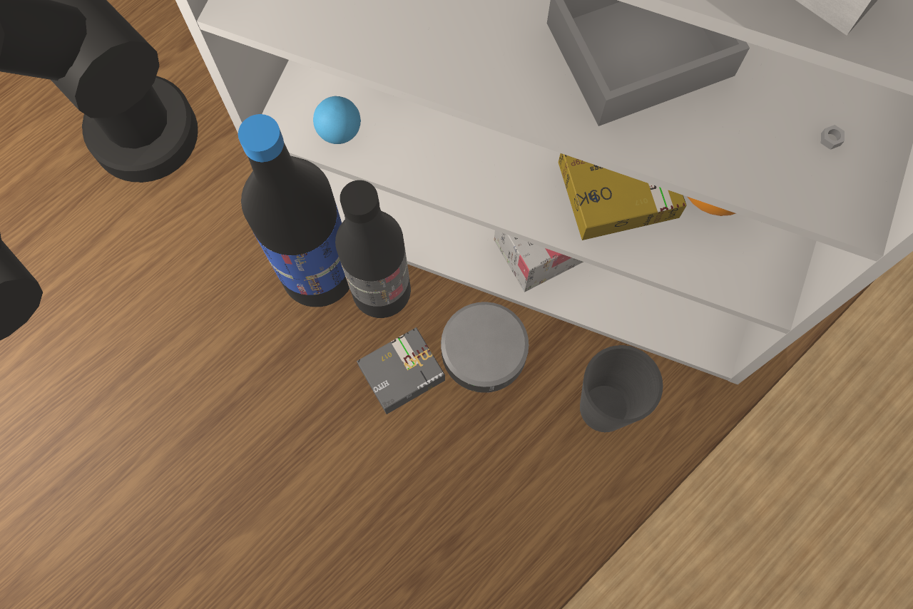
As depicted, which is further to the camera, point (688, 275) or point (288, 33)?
point (688, 275)

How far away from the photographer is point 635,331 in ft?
3.061

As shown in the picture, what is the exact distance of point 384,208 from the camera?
97.3cm

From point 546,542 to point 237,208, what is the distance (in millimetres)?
462

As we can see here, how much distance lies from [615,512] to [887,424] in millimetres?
1188

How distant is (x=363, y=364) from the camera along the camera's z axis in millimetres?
904

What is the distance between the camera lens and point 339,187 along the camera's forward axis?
0.980 meters

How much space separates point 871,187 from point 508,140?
12.09 inches

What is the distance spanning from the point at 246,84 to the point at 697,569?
136.6cm

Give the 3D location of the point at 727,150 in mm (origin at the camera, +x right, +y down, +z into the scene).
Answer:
(177, -101, 613)

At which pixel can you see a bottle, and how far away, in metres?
(292,215), 0.755 metres

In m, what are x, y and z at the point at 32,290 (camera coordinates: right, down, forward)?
(-0.369, -0.012, 0.816)

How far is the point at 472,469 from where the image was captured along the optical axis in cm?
90.2

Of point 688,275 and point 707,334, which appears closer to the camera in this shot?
point 688,275

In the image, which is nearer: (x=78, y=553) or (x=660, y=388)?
(x=660, y=388)

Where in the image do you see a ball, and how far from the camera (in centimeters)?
(337, 120), 77.0 centimeters

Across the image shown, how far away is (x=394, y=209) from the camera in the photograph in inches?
38.29

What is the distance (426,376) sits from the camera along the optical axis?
90.1 cm

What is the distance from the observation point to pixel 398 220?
0.969 meters
